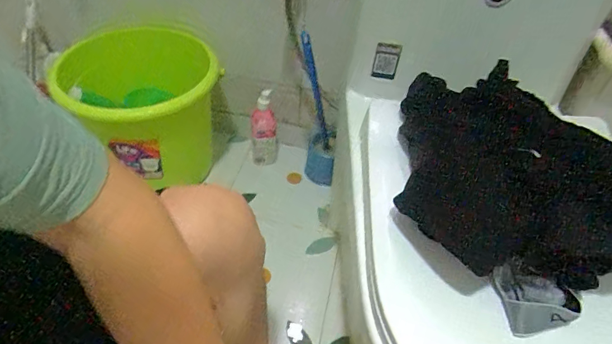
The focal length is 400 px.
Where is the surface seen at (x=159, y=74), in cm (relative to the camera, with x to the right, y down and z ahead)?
(-39.2, -26.1, 108.1)

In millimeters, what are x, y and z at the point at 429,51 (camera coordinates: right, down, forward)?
(249, -244, 816)

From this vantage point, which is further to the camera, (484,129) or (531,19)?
(531,19)

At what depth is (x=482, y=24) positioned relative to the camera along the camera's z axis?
2.079 feet

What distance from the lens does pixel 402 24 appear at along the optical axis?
2.463 ft

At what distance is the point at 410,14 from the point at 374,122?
0.25 m

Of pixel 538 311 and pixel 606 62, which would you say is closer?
pixel 538 311

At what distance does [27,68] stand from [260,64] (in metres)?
0.72

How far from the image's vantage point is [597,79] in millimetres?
588

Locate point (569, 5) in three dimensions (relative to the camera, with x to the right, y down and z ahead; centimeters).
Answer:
(38.5, -24.3, 58.8)

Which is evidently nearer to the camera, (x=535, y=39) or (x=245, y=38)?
(x=535, y=39)

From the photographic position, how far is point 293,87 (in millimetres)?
1011

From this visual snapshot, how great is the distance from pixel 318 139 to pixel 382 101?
1.518 ft

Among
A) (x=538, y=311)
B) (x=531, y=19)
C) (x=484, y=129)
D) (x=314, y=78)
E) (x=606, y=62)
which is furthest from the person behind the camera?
(x=314, y=78)

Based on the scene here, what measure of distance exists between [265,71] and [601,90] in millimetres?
707

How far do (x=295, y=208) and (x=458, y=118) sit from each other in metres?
0.62

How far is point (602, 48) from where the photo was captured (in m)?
0.56

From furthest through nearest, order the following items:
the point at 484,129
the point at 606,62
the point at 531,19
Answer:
the point at 531,19 → the point at 606,62 → the point at 484,129

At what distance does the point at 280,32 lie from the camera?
0.91 meters

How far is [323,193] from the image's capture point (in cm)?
104.1

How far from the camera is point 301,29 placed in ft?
2.77

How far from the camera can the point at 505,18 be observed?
0.61 m

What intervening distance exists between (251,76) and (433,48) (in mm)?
476
